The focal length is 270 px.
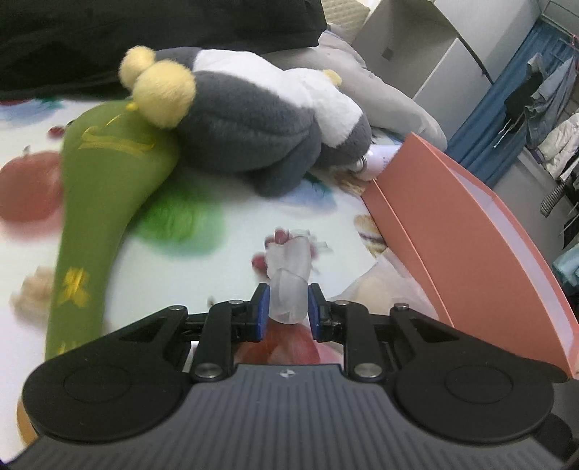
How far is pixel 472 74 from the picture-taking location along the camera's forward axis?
1503 millimetres

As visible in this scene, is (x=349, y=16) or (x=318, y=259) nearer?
(x=318, y=259)

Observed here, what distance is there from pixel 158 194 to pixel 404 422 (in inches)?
8.51

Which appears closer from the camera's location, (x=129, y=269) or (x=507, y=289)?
(x=129, y=269)

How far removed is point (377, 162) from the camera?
0.383 m

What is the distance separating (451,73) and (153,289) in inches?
85.32

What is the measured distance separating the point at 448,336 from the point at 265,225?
185 millimetres

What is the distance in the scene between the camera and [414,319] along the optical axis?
0.090 metres

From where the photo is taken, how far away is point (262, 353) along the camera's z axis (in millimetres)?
154

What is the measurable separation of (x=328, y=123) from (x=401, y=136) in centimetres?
59.3

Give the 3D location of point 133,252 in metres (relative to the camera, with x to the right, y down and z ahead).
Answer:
(-0.104, 0.017, 0.159)

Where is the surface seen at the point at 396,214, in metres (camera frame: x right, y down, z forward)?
(0.131, -0.015, 0.314)

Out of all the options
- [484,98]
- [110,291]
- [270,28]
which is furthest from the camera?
[484,98]

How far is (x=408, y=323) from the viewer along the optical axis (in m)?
0.085

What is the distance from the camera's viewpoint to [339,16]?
1.393 m

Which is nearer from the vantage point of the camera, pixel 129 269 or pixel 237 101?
pixel 129 269

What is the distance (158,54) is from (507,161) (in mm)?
2414

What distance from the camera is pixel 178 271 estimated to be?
16.8 cm

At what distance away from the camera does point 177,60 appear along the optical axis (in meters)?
0.207

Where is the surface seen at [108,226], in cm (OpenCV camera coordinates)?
(-10.1, 0.0, 12.7)

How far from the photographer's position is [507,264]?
0.176m

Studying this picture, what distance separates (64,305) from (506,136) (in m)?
2.454

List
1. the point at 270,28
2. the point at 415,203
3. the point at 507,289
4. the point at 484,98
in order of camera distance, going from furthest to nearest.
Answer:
1. the point at 484,98
2. the point at 270,28
3. the point at 415,203
4. the point at 507,289
